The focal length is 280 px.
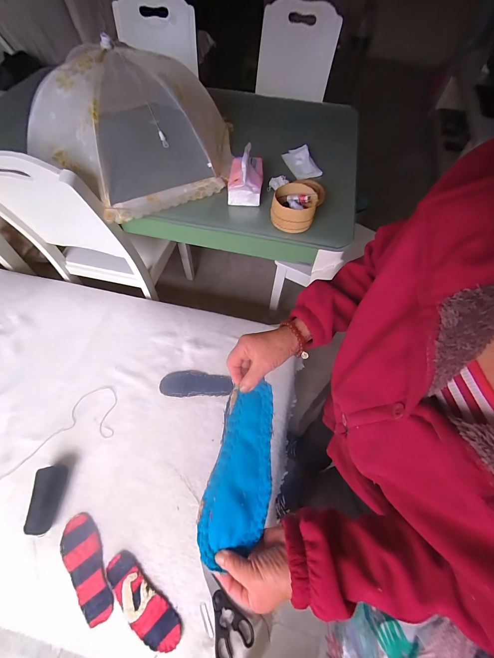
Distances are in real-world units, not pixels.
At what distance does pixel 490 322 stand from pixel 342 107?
140.7 cm

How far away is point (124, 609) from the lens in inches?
24.48

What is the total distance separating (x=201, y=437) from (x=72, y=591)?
16.74 inches

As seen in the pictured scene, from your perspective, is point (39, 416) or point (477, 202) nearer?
point (477, 202)

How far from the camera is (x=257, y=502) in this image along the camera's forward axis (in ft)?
1.189

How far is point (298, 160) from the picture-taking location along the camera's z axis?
89.5cm

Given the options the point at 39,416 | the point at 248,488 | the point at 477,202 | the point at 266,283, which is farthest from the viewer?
the point at 266,283

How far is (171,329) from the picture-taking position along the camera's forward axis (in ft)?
3.242

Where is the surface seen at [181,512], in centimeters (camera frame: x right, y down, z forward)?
(-16.8, 47.4, 72.1)

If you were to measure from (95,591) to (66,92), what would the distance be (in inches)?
48.56

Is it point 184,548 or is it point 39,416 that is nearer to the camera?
point 184,548

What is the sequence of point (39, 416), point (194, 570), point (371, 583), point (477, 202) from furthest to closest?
point (39, 416) > point (194, 570) > point (371, 583) > point (477, 202)

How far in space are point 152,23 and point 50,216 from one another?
1.426m

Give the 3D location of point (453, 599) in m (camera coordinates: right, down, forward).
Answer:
(0.198, 0.259, 0.267)

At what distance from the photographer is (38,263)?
1.315 meters

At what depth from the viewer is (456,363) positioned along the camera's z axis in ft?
0.674

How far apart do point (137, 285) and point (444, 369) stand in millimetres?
1102

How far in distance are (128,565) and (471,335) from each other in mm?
841

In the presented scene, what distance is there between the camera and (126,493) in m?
0.727

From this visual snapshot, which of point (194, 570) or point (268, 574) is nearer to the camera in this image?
point (268, 574)

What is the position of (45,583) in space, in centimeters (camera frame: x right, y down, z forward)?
(-46.1, 58.3, 63.9)

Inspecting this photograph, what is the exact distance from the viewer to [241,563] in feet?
1.055

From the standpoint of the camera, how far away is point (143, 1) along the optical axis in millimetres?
1364
